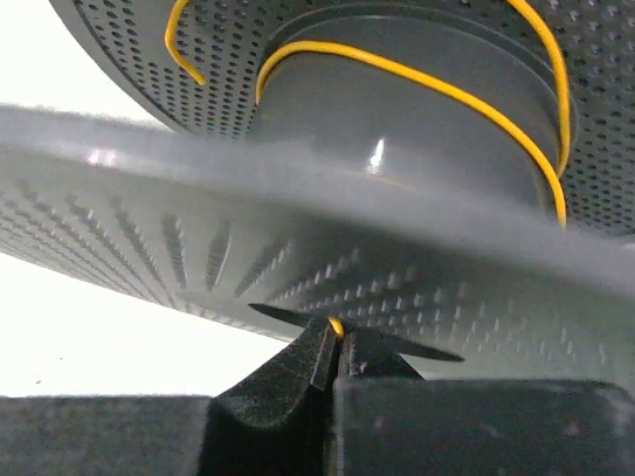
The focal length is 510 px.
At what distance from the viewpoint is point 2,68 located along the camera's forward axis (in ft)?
1.095

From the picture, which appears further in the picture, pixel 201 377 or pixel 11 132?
pixel 201 377

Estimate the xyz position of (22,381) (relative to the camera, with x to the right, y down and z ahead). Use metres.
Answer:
(-0.154, 0.076, 0.280)

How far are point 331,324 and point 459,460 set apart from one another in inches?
3.41

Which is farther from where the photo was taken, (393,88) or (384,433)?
(393,88)

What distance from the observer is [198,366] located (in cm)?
25.2

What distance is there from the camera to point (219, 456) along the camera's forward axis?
0.121ft

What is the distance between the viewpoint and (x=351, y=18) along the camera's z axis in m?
0.113

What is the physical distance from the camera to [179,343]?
25.8 cm

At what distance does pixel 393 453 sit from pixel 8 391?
0.309 meters

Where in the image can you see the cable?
(412, 75)

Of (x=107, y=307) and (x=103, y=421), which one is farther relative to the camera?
(x=107, y=307)

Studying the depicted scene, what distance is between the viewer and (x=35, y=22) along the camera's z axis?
0.334 m

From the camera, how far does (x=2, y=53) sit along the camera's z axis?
33.6 cm

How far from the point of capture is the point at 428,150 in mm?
96

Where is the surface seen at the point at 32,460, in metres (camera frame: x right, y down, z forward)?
(-0.017, 0.014, 0.032)

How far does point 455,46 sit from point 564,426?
9.3 centimetres
